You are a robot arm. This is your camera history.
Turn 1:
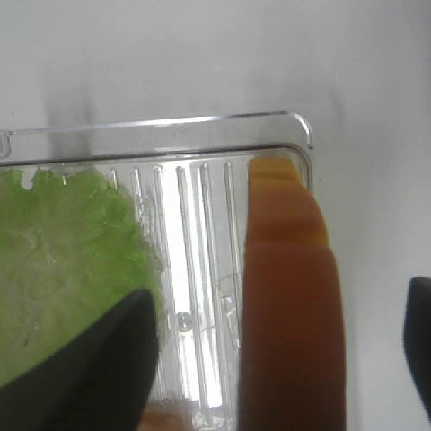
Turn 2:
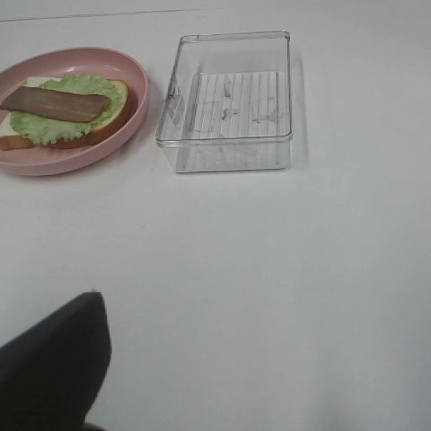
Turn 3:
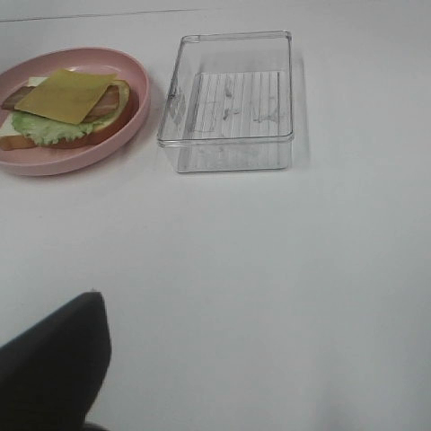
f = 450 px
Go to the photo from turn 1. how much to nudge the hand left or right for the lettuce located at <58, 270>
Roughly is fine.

Left 4 inches.

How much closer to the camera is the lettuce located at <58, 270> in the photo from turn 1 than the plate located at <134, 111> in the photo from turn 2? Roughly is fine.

12 inches.

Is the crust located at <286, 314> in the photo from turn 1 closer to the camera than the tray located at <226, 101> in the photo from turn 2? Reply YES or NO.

YES.

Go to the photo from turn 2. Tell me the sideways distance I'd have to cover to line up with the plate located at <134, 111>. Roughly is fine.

Left 6 inches.

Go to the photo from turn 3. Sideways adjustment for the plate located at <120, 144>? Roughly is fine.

Left 6 inches.

